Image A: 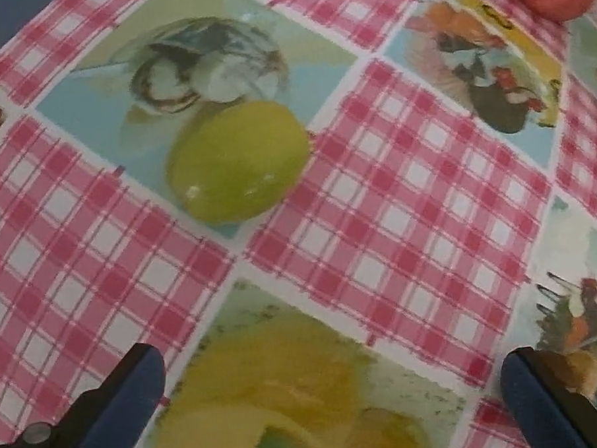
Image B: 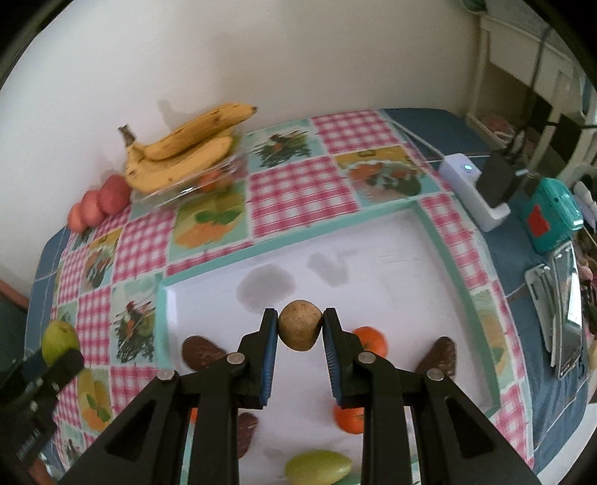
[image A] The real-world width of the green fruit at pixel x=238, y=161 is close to 4.9 cm.
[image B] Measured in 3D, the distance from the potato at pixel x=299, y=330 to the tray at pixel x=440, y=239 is 15.9 cm.
